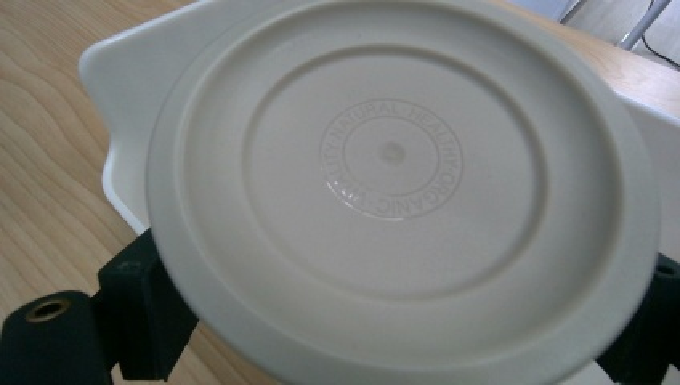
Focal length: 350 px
Q1. Compare the depth of the surface at x=80, y=18 and the surface at x=28, y=148. Which is farther? Use a full sentence.
A1. Of the two, the surface at x=80, y=18 and the surface at x=28, y=148, the farther is the surface at x=80, y=18.

Q2. Find the distance between the surface at x=119, y=52 and the camera. Use a full sentence.
A2. Measured from the camera, the surface at x=119, y=52 is 13.0 cm away.

Q3. Camera distance of the surface at x=137, y=40? Use a full sentence.
A3. The distance between the lens and the surface at x=137, y=40 is 13.3 cm.

Q4. what depth is the surface at x=671, y=199 at
Tell me briefly.
A4. The depth of the surface at x=671, y=199 is 13.2 cm.

